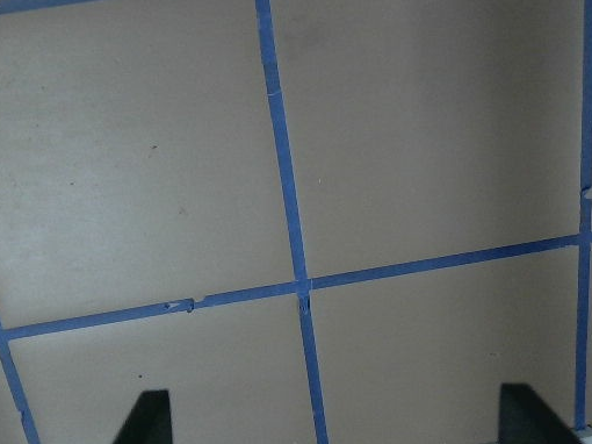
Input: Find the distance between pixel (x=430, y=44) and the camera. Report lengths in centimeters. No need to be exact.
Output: Roughly 39 cm
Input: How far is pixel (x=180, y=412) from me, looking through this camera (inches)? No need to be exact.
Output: Roughly 19 in
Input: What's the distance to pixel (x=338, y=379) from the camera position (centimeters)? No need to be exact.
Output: Roughly 47 cm
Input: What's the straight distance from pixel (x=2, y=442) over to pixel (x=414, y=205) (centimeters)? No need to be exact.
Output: Roughly 40 cm
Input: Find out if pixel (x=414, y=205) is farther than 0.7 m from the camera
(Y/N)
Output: N
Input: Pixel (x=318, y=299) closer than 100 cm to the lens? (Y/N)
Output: Y
